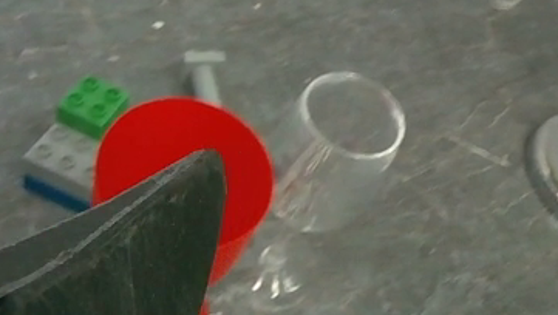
Prompt: Need to know the nearer one: the surface at (306,159) or the surface at (373,198).
Response: The surface at (306,159).

Prompt: Let me check the distance from the surface at (79,207) to the surface at (350,195).
Response: Approx. 0.194 metres.

Prompt: How far back from the surface at (79,207) is the surface at (523,31) along the optical axis?
Response: Approx. 0.269 metres.

Prompt: I wonder if the surface at (25,87) is further away from the camera than the surface at (350,195).
Response: Yes.

Prompt: Please determine how far apart the surface at (373,198) and the surface at (523,31) are.
Response: Approx. 0.341 metres.

Prompt: If I'm looking through this camera, how far away is the surface at (124,249)?
Response: Approx. 0.107 metres.

